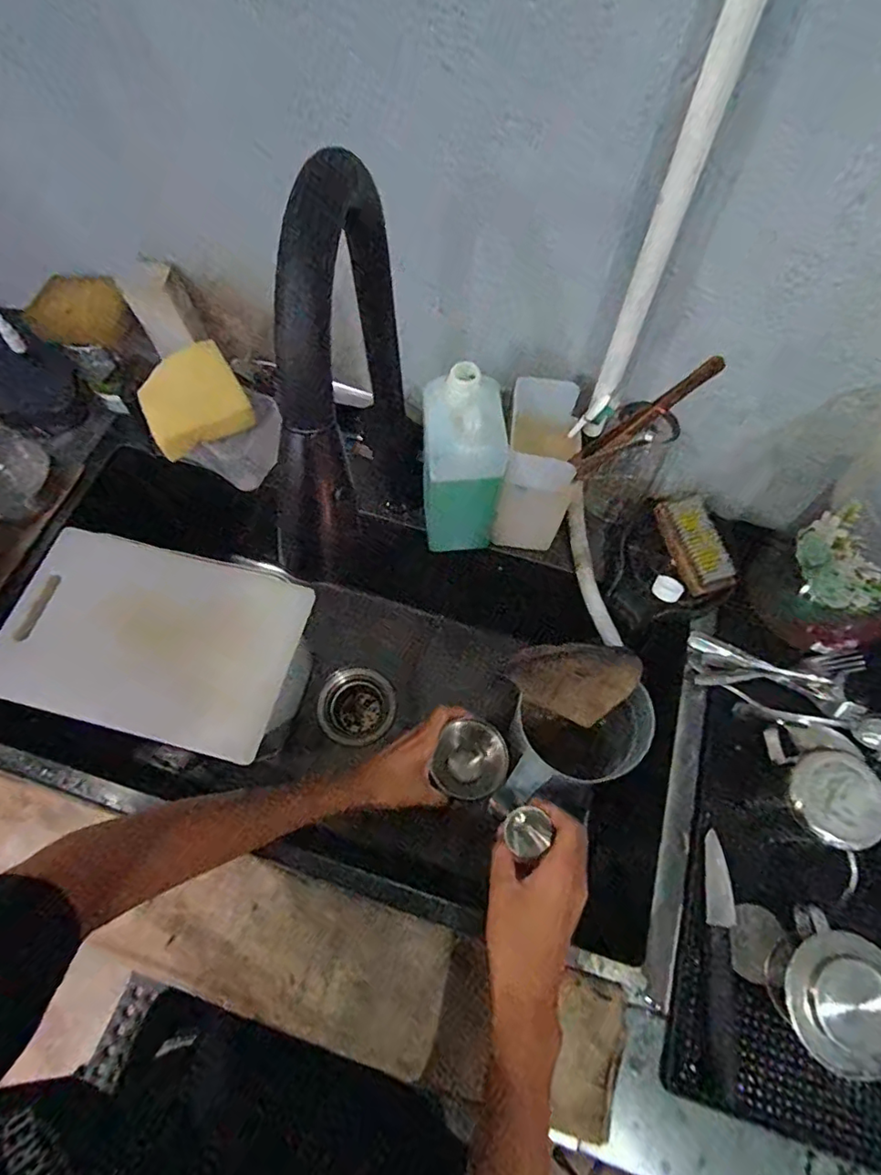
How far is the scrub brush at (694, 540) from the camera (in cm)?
59.0
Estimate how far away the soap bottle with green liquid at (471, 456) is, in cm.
55.0
